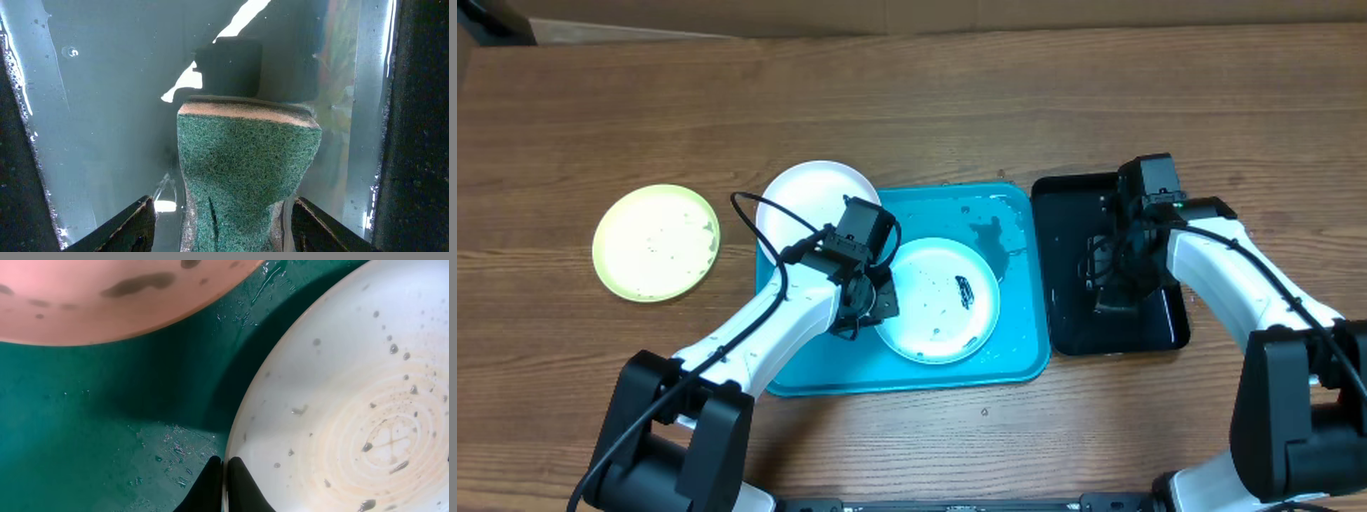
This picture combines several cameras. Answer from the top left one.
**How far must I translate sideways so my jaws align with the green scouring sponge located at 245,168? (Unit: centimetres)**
Right: 0.9 centimetres.

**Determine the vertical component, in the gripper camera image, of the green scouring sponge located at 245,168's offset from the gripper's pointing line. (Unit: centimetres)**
Up: 2.2 centimetres.

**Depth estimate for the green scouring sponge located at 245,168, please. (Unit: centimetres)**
~8.4 centimetres.

